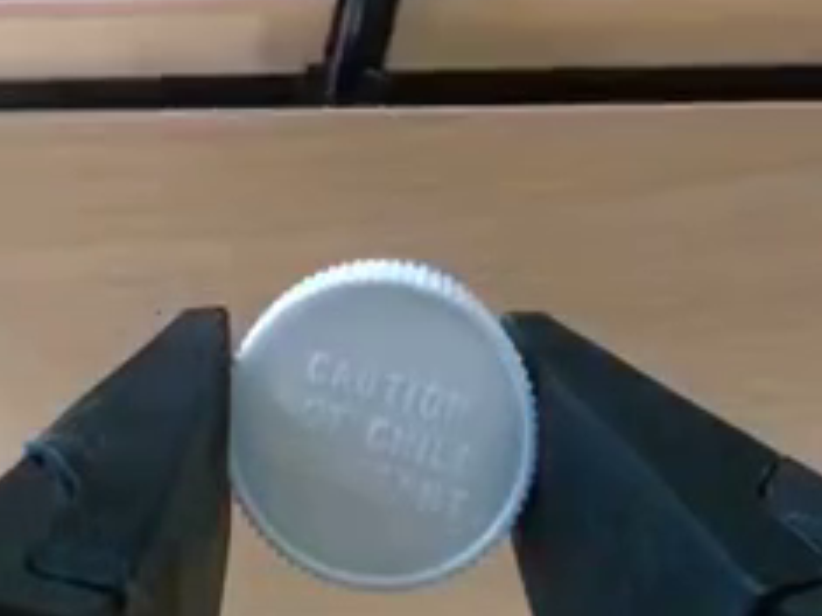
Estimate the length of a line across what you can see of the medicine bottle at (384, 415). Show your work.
True span ≈ 2.7 cm
Edge pixels: (384, 260), (384, 586)
Apparent span = 586 - 260 = 326 px
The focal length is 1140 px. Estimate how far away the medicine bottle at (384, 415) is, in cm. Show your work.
Distance = focal length × true span / apparent span = 1140 × 2.7 / 326 = 9.4 cm
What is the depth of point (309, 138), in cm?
18.7
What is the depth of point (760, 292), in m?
0.182
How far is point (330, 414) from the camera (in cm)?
9.6
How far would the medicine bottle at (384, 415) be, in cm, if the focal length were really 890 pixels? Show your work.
Distance = focal length × true span / apparent span = 890 × 2.7 / 326 = 7.4 cm
